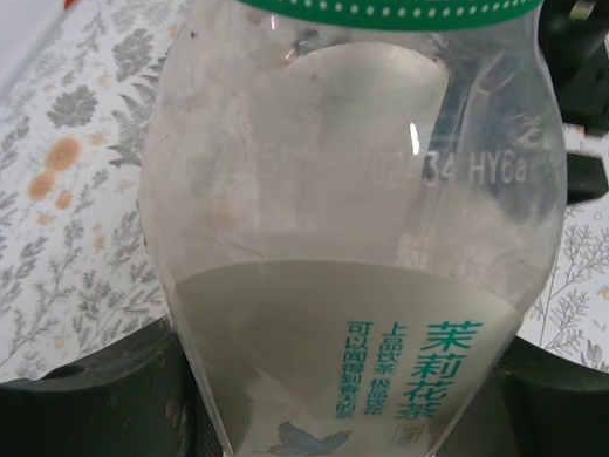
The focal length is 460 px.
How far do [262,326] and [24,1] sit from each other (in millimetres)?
680

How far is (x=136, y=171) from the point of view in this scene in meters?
0.472

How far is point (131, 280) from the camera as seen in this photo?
42.8cm

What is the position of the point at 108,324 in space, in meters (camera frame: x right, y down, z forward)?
(-0.176, 0.086, 0.418)

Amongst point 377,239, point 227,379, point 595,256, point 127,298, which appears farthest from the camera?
point 127,298

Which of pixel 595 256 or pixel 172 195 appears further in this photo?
pixel 595 256

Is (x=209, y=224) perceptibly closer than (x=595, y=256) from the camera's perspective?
Yes

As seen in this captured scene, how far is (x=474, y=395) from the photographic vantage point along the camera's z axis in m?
0.085

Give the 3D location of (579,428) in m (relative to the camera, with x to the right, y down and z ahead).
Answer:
(0.033, 0.024, 0.053)

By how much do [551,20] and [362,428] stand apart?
17.2 centimetres

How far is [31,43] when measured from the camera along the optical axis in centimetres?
59.6

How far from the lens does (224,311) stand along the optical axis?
0.227ft

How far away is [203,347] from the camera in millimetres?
78

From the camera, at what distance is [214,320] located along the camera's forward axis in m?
0.071

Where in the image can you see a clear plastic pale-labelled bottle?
[350, 239]

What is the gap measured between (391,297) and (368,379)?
0.060 ft

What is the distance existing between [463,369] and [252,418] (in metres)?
0.040

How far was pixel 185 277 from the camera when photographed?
0.070 metres
